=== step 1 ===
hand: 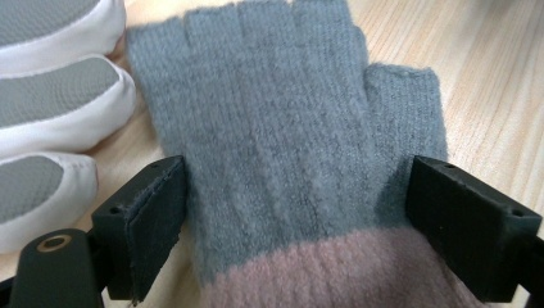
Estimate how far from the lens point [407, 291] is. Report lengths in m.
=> Point [407, 291] is at a depth of 0.079 m.
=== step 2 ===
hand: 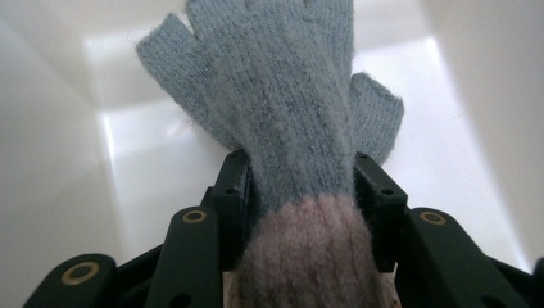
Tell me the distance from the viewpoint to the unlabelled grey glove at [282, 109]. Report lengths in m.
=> The unlabelled grey glove at [282, 109] is at a depth of 0.089 m.
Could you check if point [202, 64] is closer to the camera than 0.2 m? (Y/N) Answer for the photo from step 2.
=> Y
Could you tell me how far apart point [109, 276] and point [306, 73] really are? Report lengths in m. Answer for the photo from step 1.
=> As the crow flies, point [109, 276] to point [306, 73] is 0.082 m.
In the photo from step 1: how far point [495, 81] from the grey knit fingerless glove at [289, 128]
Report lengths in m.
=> The direct distance between point [495, 81] and the grey knit fingerless glove at [289, 128] works out to 0.121 m.
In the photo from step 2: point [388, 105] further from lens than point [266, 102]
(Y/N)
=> Y
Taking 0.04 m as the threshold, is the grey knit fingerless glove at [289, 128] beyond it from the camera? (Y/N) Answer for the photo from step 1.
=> Y
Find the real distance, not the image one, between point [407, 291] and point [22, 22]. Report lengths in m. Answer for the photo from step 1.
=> Point [407, 291] and point [22, 22] sit about 0.145 m from each other.
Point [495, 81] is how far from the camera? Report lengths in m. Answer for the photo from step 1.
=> The z-distance from the camera to point [495, 81] is 0.139 m.
